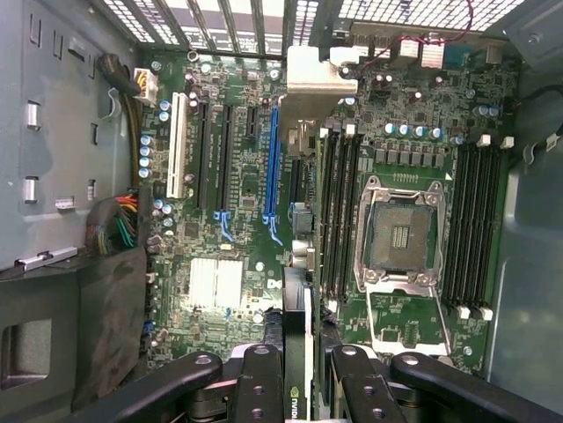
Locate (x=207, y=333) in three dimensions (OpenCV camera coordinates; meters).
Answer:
(-0.066, 0.105, 0.308)

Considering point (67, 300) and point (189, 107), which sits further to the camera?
point (189, 107)

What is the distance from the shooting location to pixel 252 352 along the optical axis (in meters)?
0.10

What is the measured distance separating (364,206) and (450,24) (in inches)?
5.94

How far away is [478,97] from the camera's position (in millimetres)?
299

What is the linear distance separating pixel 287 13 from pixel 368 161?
0.14m

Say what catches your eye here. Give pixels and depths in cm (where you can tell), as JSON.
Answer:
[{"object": "green board", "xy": [221, 282], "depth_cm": 30.1}, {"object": "gpu", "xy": [295, 399]}]

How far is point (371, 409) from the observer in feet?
0.25

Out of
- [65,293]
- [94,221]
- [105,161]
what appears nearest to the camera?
[65,293]

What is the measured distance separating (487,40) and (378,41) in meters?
0.08

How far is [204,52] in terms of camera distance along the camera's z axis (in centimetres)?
29.0

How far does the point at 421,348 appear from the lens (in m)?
0.27

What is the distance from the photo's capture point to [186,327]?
1.008 feet

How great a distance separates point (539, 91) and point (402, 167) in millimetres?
117

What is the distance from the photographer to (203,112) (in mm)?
288

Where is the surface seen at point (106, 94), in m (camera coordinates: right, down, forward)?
(-0.127, -0.088, 0.249)

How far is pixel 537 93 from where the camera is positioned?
0.892 ft

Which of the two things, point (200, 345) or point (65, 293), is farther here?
point (200, 345)
